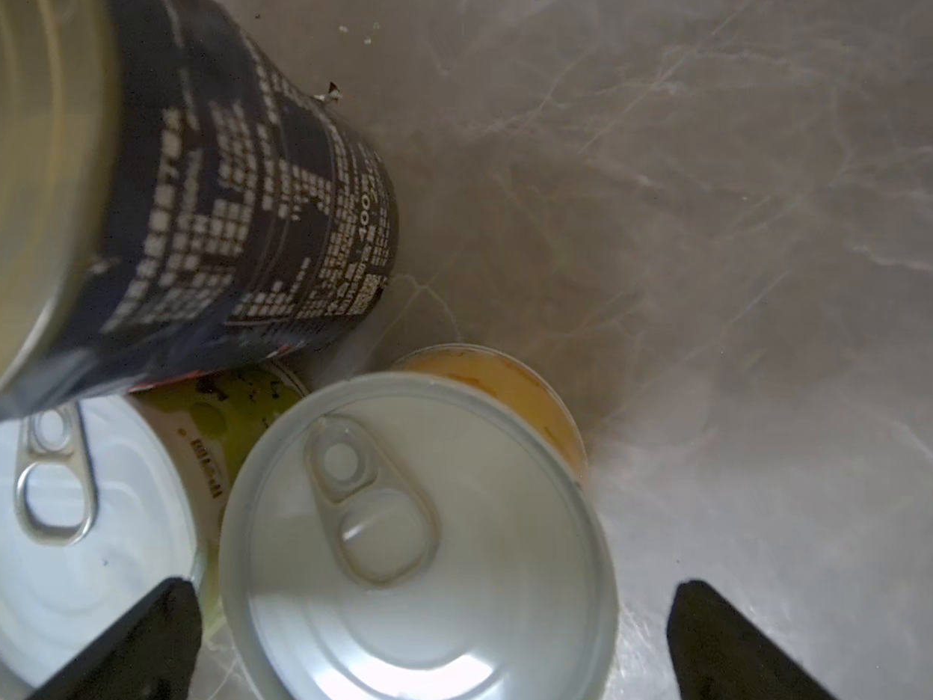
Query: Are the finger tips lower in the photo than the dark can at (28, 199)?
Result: yes
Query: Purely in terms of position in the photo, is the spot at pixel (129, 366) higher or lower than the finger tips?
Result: higher
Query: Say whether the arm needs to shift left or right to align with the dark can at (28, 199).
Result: left
